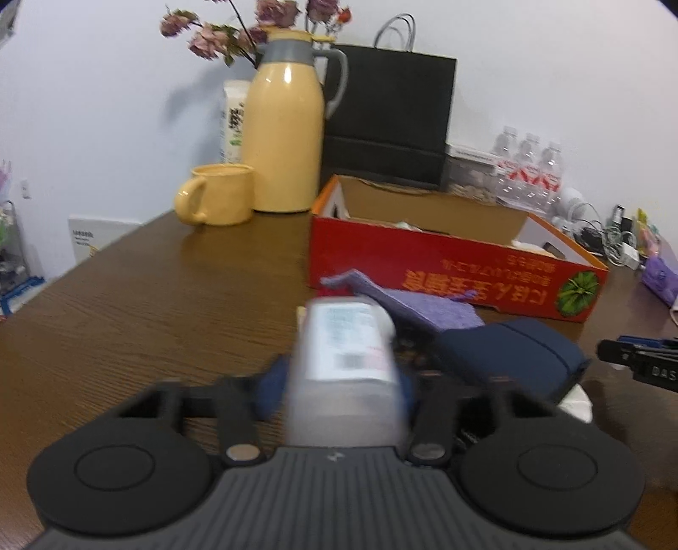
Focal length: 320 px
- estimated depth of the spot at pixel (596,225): 0.622m
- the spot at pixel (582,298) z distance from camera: 0.269m
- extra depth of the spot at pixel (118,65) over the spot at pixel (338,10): 0.208m
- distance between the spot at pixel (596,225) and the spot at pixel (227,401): 0.921m
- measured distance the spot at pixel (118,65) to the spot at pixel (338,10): 0.719m
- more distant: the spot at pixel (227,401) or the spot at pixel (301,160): the spot at pixel (301,160)
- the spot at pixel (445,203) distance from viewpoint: 0.460m
